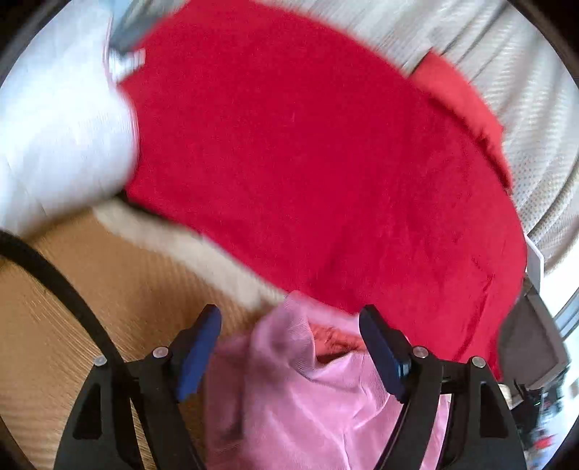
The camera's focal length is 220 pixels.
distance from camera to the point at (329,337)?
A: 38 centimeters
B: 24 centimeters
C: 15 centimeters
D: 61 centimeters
B
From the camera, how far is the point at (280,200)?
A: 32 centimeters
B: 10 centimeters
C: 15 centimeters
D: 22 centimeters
A
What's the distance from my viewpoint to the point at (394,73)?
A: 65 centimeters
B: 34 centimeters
B
